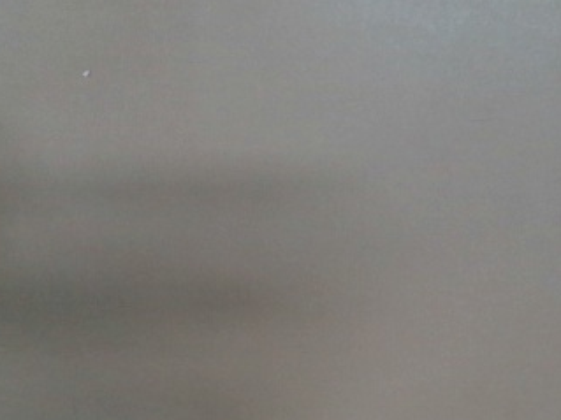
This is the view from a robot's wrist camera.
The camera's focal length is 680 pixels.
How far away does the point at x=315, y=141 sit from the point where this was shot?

Around 59.8cm.

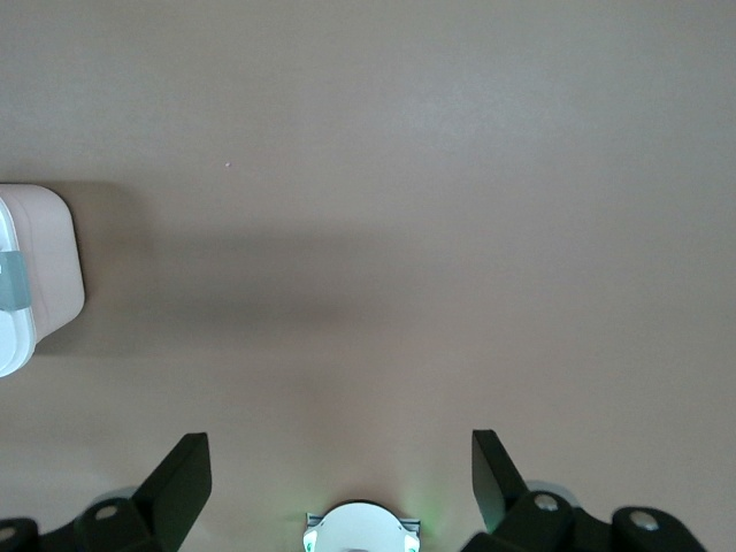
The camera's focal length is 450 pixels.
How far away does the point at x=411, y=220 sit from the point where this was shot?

Around 59.6cm.

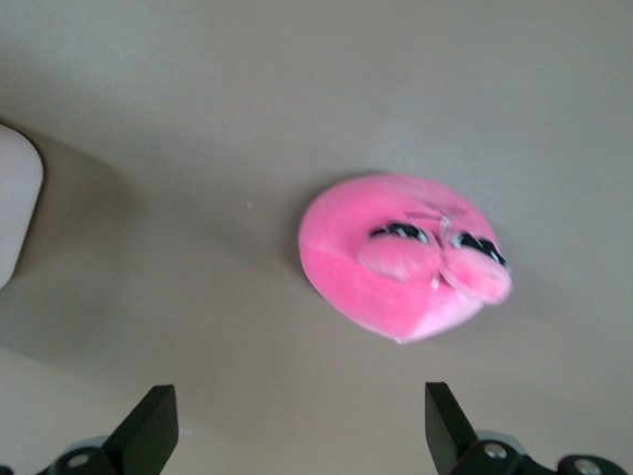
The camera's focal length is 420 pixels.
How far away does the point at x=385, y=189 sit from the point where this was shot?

Around 36.6cm.

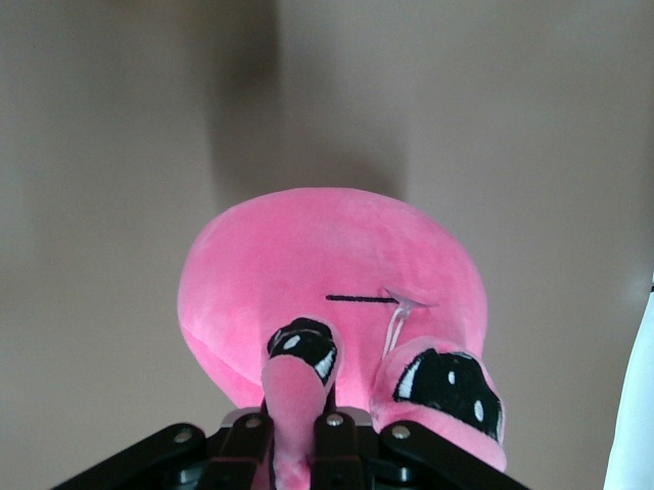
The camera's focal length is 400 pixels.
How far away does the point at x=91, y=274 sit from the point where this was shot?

Around 45.8cm.

